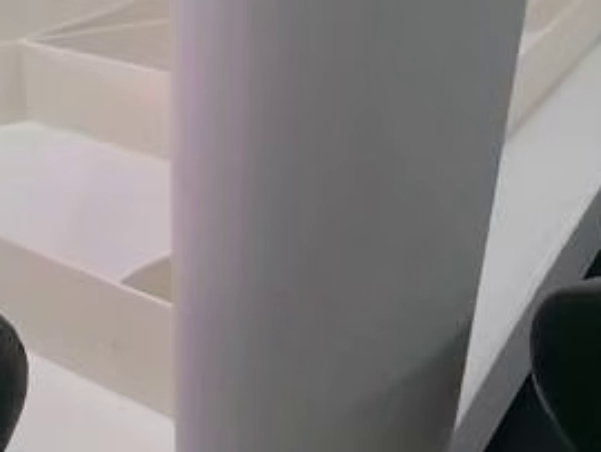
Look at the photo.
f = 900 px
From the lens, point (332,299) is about 3 in away.
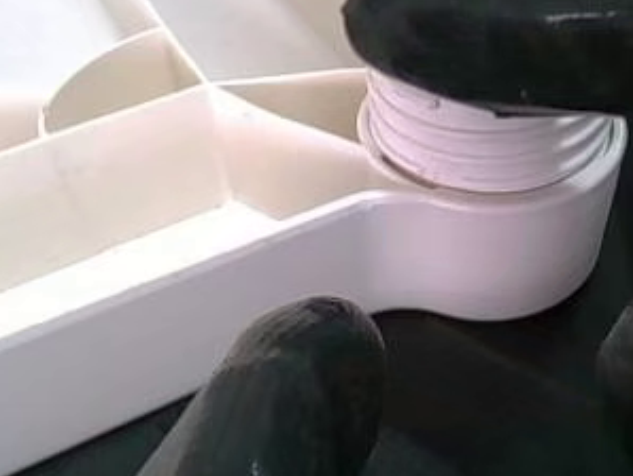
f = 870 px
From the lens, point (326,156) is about 5 in away.
